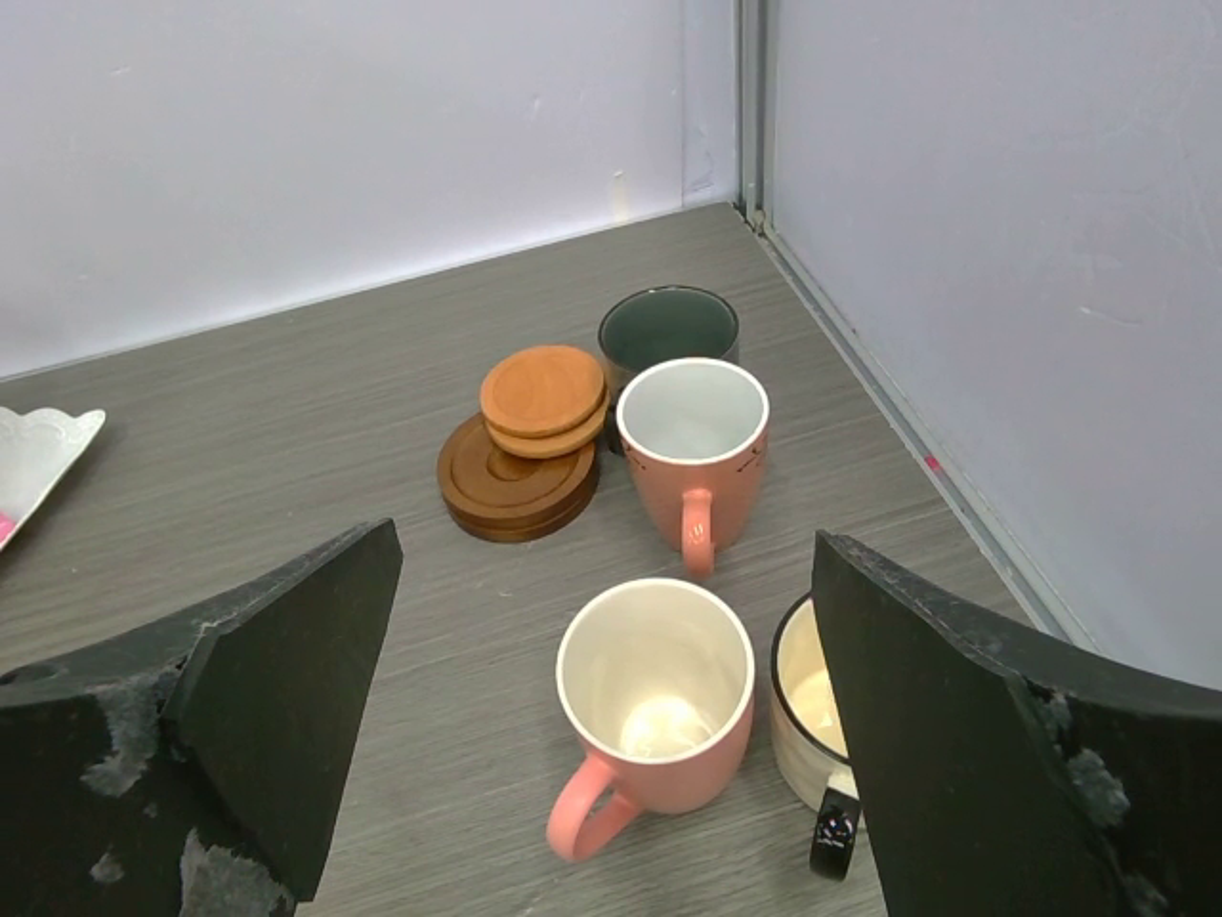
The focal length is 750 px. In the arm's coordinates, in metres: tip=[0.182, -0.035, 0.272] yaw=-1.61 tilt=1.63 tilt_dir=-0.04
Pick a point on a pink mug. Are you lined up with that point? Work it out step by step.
Pink mug: at (655, 663)
Where the gripper would land, going straight down: (696, 887)
Offset right in the image ≈ -0.010 m
Offset up in the image ≈ 0.085 m
Image right, in the arm's axes = (cos(yaw), sin(yaw)) = (cos(-1.61), sin(-1.61)) = (-0.039, -0.999)
Image up, in the arm's axes = (-sin(yaw), cos(yaw)) = (0.999, -0.039)
Move = offset right × image right + offset up × image up = -0.010 × (-0.039, -0.999) + 0.085 × (0.999, -0.039) = (0.085, 0.007) m
New position = tip + move = (0.182, -0.035) + (0.085, 0.007) = (0.267, -0.028) m
Distance to move = √(0.085² + 0.007²) = 0.085 m
Lined up (within 0.02 m)? 0.085 ≥ 0.02, so no
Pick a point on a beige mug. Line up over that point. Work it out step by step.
Beige mug: at (808, 736)
Where the gripper would land, going straight down: (696, 887)
Offset right in the image ≈ 0.054 m
Offset up in the image ≈ 0.037 m
Image right, in the arm's axes = (cos(yaw), sin(yaw)) = (cos(-1.61), sin(-1.61)) = (-0.039, -0.999)
Image up, in the arm's axes = (-sin(yaw), cos(yaw)) = (0.999, -0.039)
Move = offset right × image right + offset up × image up = 0.054 × (-0.039, -0.999) + 0.037 × (0.999, -0.039) = (0.035, -0.055) m
New position = tip + move = (0.182, -0.035) + (0.035, -0.055) = (0.217, -0.090) m
Distance to move = √(0.035² + (-0.055)²) = 0.065 m
Lined up before the move (within 0.02 m)? 0.065 ≥ 0.02, so no
